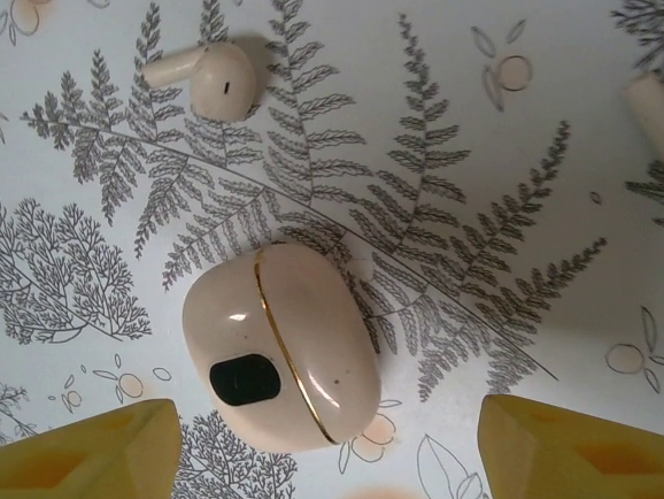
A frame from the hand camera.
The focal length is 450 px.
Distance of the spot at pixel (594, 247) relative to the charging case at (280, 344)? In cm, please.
7.6 cm
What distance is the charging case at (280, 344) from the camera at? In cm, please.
10.3 cm
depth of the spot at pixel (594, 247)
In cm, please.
10.5 cm
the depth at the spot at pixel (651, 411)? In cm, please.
11.2 cm
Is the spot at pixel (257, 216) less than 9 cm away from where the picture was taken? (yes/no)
no
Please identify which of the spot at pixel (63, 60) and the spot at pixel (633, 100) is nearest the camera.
the spot at pixel (633, 100)
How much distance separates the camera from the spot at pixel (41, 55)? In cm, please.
12.3 cm
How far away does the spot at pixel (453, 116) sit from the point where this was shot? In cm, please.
10.4 cm
